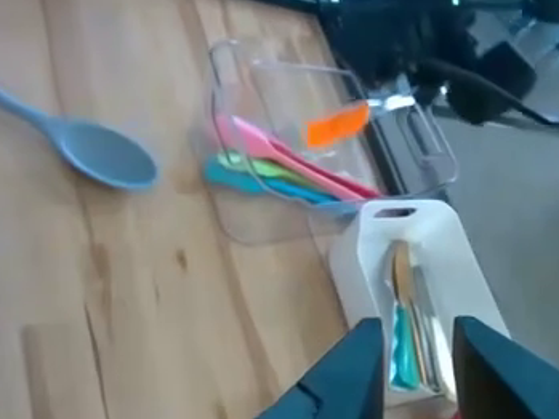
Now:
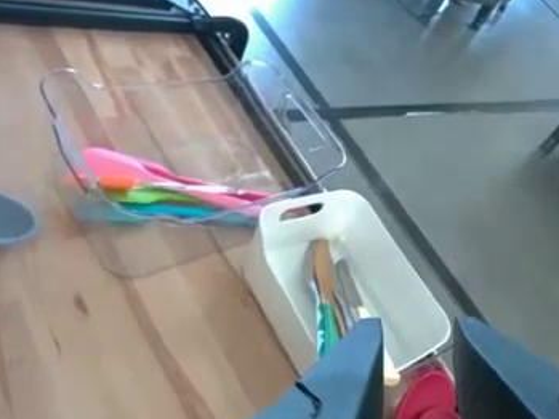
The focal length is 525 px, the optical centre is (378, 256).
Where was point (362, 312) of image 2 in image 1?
[433, 322]
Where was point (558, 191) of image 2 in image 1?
out of view
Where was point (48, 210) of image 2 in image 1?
[169, 162]
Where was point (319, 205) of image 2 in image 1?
[412, 210]
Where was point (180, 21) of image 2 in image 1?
[306, 1]
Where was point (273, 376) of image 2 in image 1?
hidden
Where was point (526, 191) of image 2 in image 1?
out of view
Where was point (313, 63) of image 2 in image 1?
hidden
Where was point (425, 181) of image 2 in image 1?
[481, 192]
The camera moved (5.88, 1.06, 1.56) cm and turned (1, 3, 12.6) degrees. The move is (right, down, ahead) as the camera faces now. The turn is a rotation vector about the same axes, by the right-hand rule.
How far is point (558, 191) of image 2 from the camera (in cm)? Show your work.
In image 1: out of view, so can't triangulate
Estimated depth ≈ 290.2 cm
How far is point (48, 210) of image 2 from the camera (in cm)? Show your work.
In image 1: (169, 162)
Lens distortion: small
Corrected for the turn = (169, 162) rotated by (-1, -3, -12.6) degrees = (122, 221)
Parallax in x = 122 - 48 = 74 px
Pixels from centre = 122 - 378 = -256 px
Depth = (focal length · move right - pixels from centre · move ahead) / parallax = (525 · 5.88 - (-256) · 1.56) / 74 = (3087 - (-399.36)) / 74 = 3486.36 / 74 = 47.1 cm
